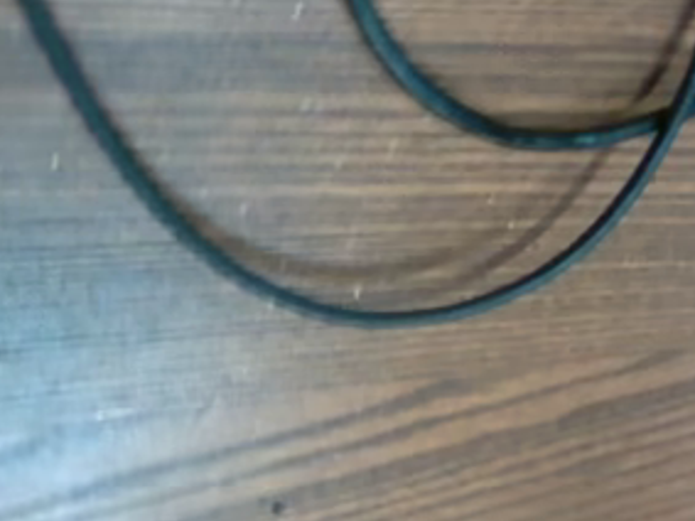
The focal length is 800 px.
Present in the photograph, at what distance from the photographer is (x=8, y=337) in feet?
0.545

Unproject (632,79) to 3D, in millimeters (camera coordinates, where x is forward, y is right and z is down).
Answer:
(198, 66, -42)

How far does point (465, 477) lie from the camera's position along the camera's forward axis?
24.5 centimetres

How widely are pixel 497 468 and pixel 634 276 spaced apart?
0.229 ft

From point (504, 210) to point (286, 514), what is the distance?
0.338 ft

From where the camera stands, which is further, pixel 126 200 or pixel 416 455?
pixel 416 455

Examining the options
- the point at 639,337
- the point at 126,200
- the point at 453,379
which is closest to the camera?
the point at 126,200

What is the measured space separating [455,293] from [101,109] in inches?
3.99

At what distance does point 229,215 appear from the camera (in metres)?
0.173

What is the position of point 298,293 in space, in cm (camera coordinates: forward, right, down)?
(19.0, -1.2, 0.8)

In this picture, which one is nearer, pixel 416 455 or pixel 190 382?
pixel 190 382

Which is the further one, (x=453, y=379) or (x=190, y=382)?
(x=453, y=379)

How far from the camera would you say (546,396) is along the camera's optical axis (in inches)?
9.48

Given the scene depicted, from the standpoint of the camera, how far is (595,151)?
8.04 inches

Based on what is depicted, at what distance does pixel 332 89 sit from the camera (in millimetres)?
170

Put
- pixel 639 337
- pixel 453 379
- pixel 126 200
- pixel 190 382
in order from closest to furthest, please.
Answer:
pixel 126 200 < pixel 190 382 < pixel 453 379 < pixel 639 337

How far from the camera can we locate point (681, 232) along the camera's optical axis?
0.752ft

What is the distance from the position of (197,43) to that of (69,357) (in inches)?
2.95

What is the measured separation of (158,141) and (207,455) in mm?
86

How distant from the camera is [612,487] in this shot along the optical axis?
0.901ft

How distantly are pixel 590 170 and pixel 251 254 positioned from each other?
88mm

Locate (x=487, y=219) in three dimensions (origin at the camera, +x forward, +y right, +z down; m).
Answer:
(0.201, 0.034, -0.010)

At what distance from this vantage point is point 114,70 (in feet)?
0.492
